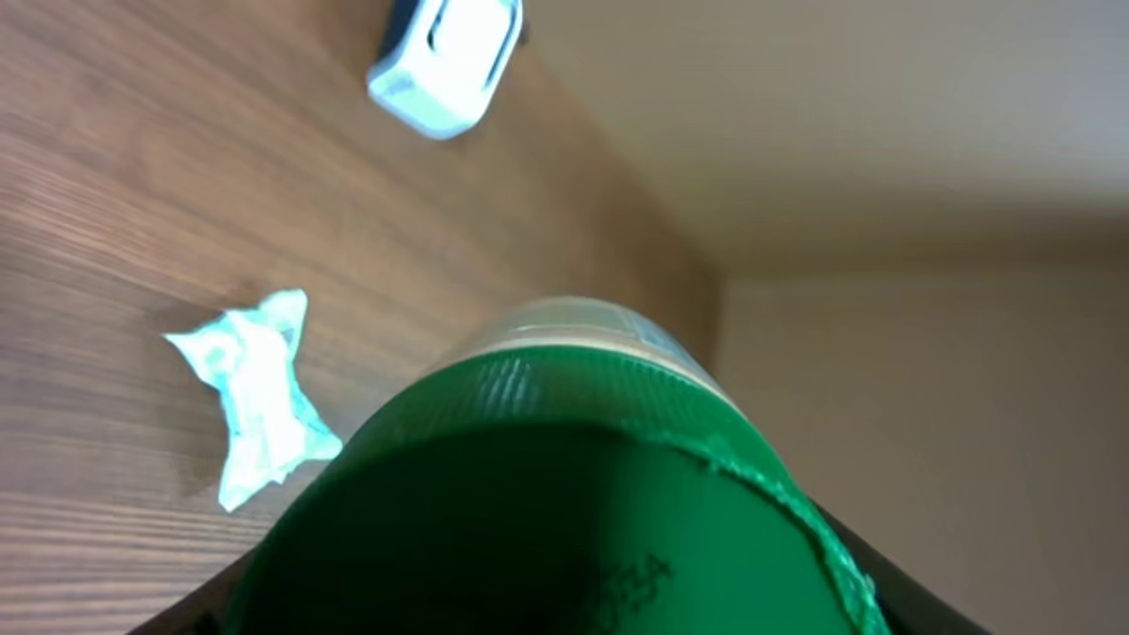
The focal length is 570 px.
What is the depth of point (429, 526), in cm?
6.2
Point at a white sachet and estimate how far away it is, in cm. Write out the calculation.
Position in the image: (240, 350)
Opposite edges: (233, 309), (287, 473)
Size in pixels = sqrt((287 - 233)**2 + (473 - 309)**2) = 173 px
True size ~ 10.9 cm
Depth = focal length * true size / size in pixels = 570 * 10.9 / 173 = 35.9 cm
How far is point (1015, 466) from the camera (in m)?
0.625
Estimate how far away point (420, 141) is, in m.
0.472
